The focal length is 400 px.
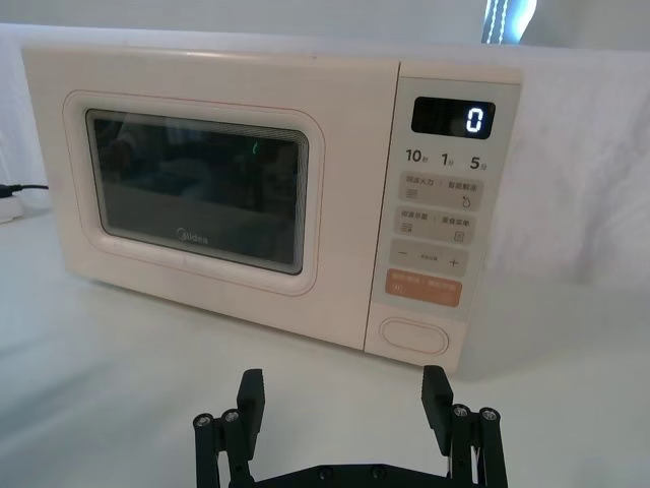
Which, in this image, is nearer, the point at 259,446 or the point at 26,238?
the point at 259,446

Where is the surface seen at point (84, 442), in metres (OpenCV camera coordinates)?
(-0.162, 0.133, 0.268)

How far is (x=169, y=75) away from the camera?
0.321 metres

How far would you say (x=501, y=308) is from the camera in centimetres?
47.7

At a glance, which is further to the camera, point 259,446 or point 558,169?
point 558,169

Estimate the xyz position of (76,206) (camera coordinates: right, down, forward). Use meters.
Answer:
(-0.256, -0.041, 0.410)

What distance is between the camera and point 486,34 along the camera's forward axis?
0.581 meters

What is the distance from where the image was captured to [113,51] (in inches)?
12.96

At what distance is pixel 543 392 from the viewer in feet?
1.129

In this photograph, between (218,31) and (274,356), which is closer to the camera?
(274,356)

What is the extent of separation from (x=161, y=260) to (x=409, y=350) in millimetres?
253

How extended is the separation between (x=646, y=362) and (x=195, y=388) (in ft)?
1.416

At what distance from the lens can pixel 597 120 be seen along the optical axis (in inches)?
21.33

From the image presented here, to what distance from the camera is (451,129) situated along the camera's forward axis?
0.888ft

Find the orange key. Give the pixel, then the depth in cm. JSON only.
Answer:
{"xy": [424, 288], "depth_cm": 31.7}

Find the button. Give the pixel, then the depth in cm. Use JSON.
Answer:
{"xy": [414, 336], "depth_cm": 33.4}

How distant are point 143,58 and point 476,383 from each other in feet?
1.287

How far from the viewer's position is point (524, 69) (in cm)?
54.3

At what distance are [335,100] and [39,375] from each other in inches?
12.64
